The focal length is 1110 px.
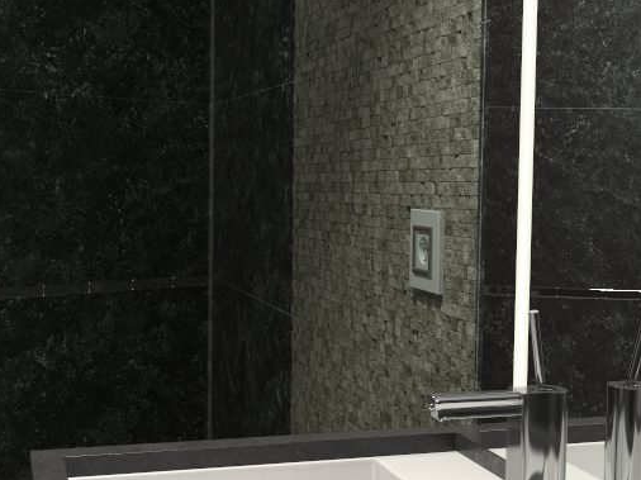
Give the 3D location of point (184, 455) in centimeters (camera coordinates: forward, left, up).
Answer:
(144, 18, -28)

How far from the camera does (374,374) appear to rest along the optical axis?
2.03 m

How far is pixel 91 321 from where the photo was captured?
131 inches

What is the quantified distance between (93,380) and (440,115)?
6.32 feet

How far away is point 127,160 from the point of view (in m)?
3.37

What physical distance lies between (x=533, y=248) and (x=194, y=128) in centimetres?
233

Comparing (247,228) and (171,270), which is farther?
(171,270)

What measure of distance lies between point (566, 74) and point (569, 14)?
0.07 m

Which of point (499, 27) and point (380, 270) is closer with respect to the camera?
point (499, 27)

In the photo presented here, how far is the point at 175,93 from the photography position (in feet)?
11.4

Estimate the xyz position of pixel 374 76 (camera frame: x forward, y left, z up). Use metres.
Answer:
(2.02, -0.10, 0.30)

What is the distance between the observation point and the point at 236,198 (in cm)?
322

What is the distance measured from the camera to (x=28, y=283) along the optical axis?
317 cm

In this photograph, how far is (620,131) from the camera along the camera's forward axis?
113cm

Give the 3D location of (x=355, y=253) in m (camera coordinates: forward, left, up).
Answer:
(2.14, -0.07, -0.03)

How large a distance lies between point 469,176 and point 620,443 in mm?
574

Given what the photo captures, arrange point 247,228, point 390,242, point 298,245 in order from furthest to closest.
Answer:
point 247,228 > point 298,245 > point 390,242

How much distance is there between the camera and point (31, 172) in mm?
3158

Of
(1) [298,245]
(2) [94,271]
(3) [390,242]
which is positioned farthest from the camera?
(2) [94,271]

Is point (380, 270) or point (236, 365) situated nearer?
point (380, 270)

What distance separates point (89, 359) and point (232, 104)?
34.1 inches

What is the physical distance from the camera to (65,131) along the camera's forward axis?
3224mm

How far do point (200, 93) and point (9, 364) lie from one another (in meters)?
1.03
